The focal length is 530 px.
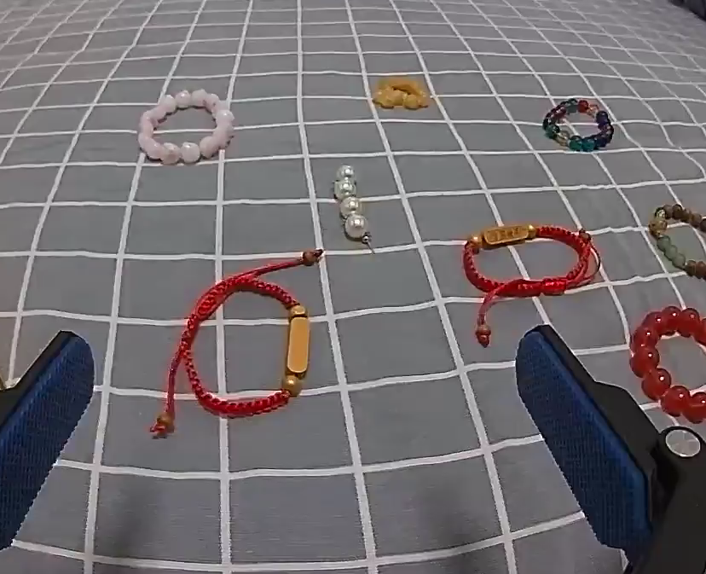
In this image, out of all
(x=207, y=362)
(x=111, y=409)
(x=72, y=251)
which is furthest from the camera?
(x=72, y=251)

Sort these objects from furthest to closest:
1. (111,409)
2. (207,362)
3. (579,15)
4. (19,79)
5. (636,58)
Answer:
(579,15)
(636,58)
(19,79)
(207,362)
(111,409)

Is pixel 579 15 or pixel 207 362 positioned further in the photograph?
pixel 579 15

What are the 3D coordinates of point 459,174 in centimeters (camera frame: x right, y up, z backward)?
(6.3, 6.5, -30.0)

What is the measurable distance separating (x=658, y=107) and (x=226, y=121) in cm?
36.2

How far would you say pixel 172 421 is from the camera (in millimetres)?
194

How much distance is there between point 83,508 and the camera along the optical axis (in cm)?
16.4

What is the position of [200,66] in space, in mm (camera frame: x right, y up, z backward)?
(-118, 170, -369)

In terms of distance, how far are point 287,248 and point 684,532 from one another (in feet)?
0.725

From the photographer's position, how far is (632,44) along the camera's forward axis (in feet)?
1.577

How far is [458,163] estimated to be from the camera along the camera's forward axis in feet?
1.005

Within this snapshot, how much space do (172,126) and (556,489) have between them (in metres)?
0.299

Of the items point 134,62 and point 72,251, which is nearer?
point 72,251

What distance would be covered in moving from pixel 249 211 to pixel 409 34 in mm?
274

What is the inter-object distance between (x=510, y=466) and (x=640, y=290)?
13.3 cm

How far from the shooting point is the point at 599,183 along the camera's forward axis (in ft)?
1.009

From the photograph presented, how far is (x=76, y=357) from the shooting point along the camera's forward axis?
0.330 feet

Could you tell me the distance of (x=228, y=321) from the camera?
22.9 centimetres

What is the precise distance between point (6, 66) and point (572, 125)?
1.563 ft

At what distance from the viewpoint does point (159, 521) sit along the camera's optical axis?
0.546ft

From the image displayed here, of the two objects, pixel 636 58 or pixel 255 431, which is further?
pixel 636 58

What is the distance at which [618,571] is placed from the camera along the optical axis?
0.161 meters

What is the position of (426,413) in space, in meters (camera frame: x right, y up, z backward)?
(0.030, -0.051, -0.205)
